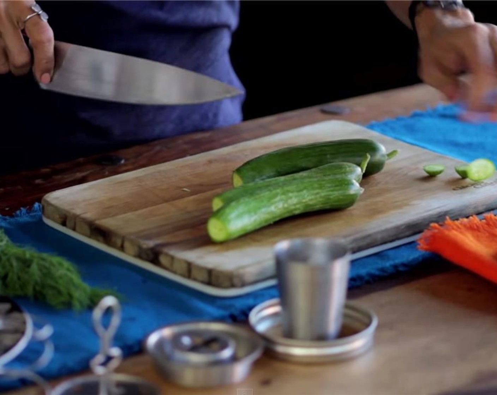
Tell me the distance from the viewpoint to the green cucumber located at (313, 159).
The green cucumber located at (313, 159) sits about 1.40 m away.
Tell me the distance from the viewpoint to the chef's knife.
The chef's knife sits about 1.47 m away.
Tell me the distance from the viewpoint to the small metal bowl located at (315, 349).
The small metal bowl located at (315, 349) sits about 1.09 m away.
